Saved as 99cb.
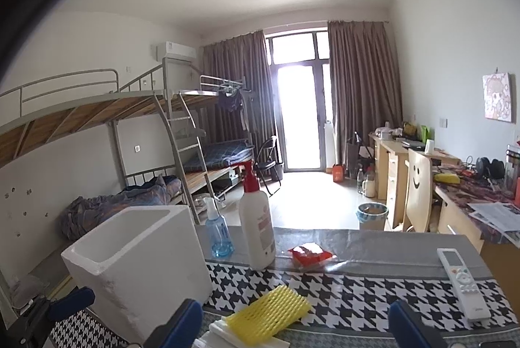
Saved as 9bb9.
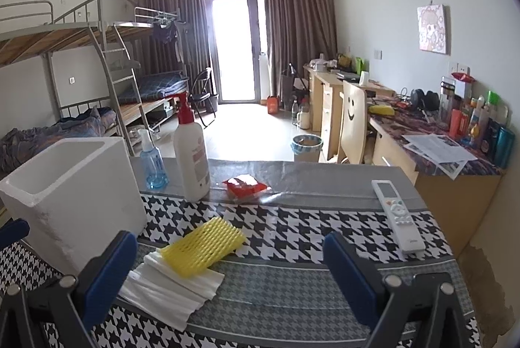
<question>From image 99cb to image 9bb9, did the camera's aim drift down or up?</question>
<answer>down</answer>
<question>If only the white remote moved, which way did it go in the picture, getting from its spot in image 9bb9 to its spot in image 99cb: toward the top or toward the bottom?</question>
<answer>toward the bottom</answer>
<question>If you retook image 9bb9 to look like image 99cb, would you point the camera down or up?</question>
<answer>up</answer>
